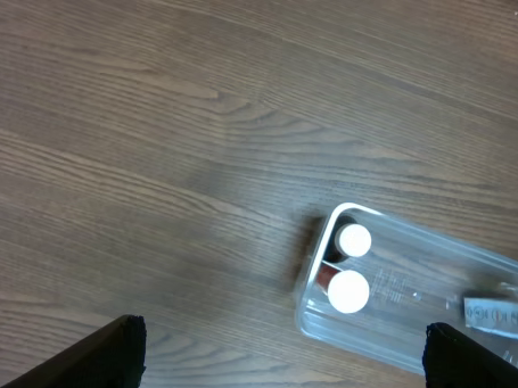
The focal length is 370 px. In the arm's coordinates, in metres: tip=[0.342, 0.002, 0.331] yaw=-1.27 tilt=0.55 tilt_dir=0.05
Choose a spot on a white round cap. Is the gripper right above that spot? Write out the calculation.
White round cap: at (348, 289)
Spot straight below the gripper: (239, 255)
Error right in the picture ≈ 0.085 m
Error up in the picture ≈ -0.018 m
Picture right, in the arm's axes = (cos(yaw), sin(yaw)) = (cos(-1.27), sin(-1.27)) = (0.296, -0.955)
Picture up, in the arm's axes = (-sin(yaw), cos(yaw)) = (0.955, 0.296)
Move = error right · picture right + error up · picture up = 0.085 · (0.296, -0.955) + (-0.018) · (0.955, 0.296) = (0.008, -0.087) m
Goal = tip + move = (0.342, 0.002) + (0.008, -0.087) = (0.350, -0.085) m
Distance to move = √(0.008² + (-0.087)²) = 0.087 m
Lined up (within 0.02 m)? 0.087 ≥ 0.02, so no
